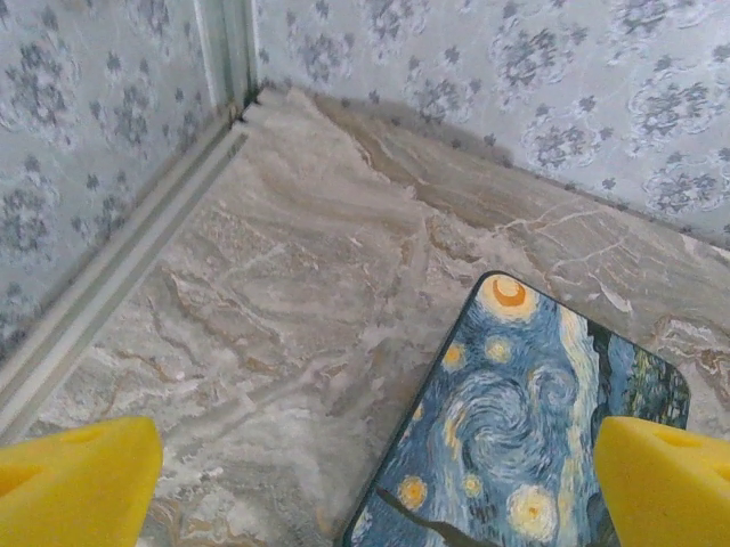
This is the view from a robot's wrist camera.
[INFO] excess range of the spot at pixel x=58, y=45 relative to the spot at pixel x=549, y=463: 0.054 m
[INFO] camera depth of the spot at pixel x=576, y=75: 0.347 m
[INFO] closer to viewer the spot at pixel x=569, y=416 vs the spot at pixel x=310, y=386: the spot at pixel x=569, y=416
